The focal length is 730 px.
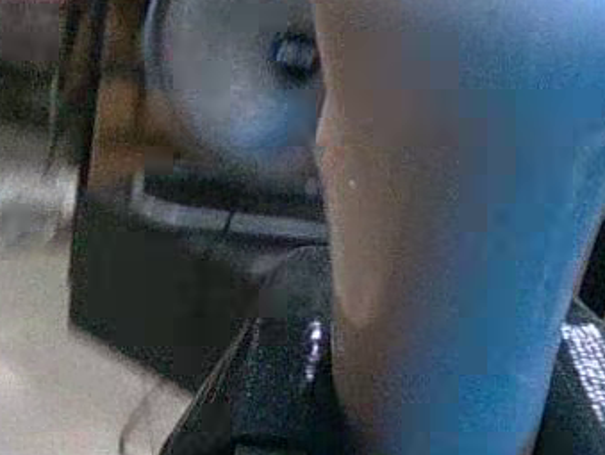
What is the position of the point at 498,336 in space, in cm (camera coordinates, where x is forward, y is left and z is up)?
(5.5, -1.5, -0.8)

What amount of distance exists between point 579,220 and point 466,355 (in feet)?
0.044

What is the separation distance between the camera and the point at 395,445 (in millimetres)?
61

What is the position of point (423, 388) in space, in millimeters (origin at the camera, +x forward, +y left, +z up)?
(57, -10, -13)

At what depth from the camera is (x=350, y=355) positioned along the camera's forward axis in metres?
0.060

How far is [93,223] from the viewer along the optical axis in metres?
1.118

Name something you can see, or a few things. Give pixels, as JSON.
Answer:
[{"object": "broom handle", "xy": [505, 125]}]

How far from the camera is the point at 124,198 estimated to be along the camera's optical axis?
3.689 feet

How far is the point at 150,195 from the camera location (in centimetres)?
115.3

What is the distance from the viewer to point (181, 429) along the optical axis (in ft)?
0.214

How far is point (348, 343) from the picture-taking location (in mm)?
60

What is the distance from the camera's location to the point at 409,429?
0.196ft
